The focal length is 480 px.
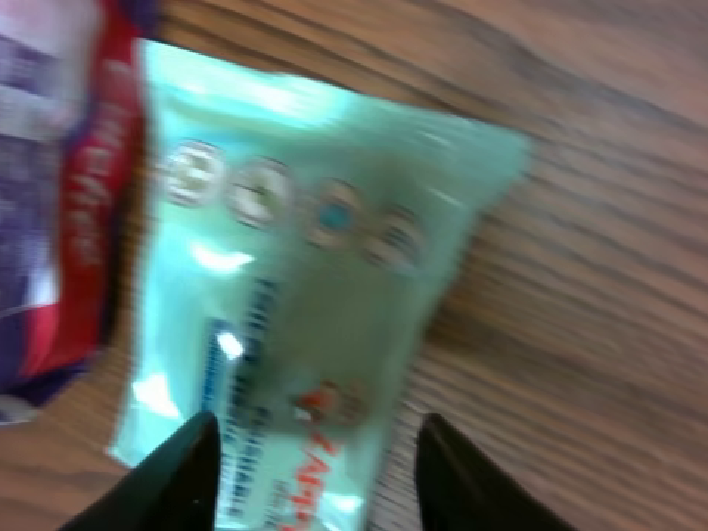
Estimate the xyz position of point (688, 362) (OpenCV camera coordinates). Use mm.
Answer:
(78, 23, 117)

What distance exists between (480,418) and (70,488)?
0.136m

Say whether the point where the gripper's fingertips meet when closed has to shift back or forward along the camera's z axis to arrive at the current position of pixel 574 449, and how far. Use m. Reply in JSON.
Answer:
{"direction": "forward", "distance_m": 0.029}

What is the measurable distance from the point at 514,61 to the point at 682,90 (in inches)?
1.43

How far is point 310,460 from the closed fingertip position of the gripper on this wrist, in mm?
20

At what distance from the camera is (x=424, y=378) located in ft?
0.421

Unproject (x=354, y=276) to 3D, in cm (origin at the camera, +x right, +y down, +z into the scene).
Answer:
(0.0, 0.2, 10.7)

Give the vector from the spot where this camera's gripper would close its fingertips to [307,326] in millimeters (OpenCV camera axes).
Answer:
(-2, -21, 10)

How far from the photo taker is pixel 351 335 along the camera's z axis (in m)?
0.108

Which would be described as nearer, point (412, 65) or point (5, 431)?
point (412, 65)

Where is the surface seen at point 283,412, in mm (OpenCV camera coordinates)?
(-16, 33, 106)

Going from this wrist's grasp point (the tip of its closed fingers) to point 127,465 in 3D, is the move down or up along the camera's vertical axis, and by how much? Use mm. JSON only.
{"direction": "down", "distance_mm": 30}

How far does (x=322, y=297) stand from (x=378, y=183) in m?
0.028

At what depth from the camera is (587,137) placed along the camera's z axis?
0.115 m

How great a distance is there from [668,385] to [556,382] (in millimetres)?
24

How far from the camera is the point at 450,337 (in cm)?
12.6

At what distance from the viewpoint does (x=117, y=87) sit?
116mm

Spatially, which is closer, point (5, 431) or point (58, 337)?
point (58, 337)

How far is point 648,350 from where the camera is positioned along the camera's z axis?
0.118 m

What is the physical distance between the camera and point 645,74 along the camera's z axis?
0.112 m

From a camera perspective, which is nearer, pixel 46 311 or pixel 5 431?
pixel 46 311

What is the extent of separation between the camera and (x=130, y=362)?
0.143 m

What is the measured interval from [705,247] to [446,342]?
0.203ft

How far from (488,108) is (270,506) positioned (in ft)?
0.360

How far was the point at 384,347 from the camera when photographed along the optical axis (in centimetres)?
11.2
